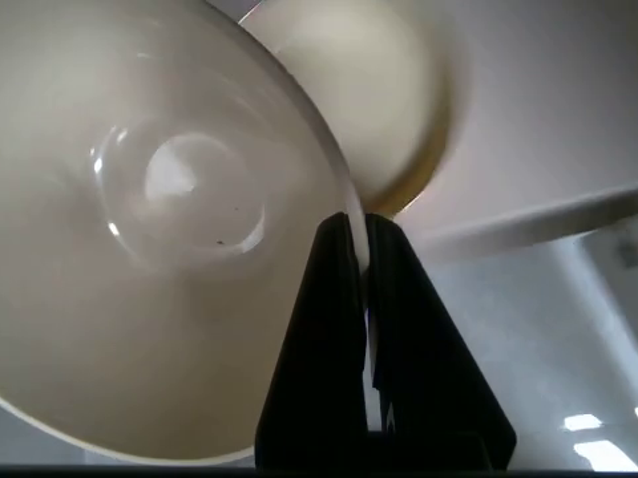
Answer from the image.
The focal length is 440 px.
Estimate the true distance between the spot at pixel [35, 384] and the spot at pixel [266, 23]. Give it in centimeters.
That's roughly 23.4 cm.
Quick one: depth of the spot at pixel [44, 96] (centimeters)?
Depth: 15.7 cm.
Estimate depth: the spot at pixel [455, 292]. Give it in centimeters.
Looks like 59.4 cm.
What's the as-the-crow-flies distance from the spot at pixel [176, 106] to the spot at pixel [44, 96] (centimeters)?
4.6 cm
